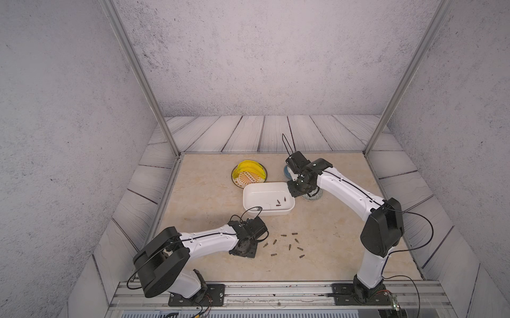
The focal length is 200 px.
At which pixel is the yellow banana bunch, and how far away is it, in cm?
(246, 165), 109.3 cm
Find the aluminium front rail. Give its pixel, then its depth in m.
(419, 297), 0.715 m
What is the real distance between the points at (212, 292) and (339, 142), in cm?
101.7
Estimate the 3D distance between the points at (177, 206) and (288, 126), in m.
0.73
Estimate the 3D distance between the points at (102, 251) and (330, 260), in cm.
84.5
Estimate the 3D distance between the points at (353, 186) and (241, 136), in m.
0.78
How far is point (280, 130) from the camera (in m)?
1.15
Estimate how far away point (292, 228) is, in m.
0.92
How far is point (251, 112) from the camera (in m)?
1.06
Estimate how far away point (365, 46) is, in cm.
83.0
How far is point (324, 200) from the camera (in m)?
1.01
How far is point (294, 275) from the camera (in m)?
0.80
